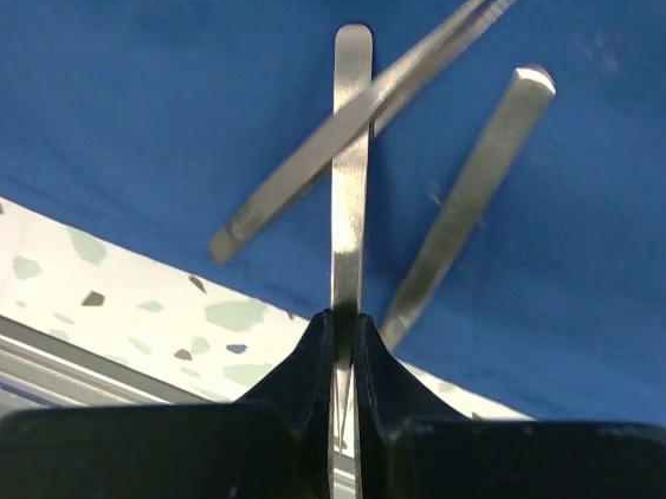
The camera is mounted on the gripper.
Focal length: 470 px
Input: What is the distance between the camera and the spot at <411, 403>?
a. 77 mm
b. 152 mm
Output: a
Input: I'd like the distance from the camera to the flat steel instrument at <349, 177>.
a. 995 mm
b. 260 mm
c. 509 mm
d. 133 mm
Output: d
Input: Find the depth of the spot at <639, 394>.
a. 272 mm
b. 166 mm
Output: b
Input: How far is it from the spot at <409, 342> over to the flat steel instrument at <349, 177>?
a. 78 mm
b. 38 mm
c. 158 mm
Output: a
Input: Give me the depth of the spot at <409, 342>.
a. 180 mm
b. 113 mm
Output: a
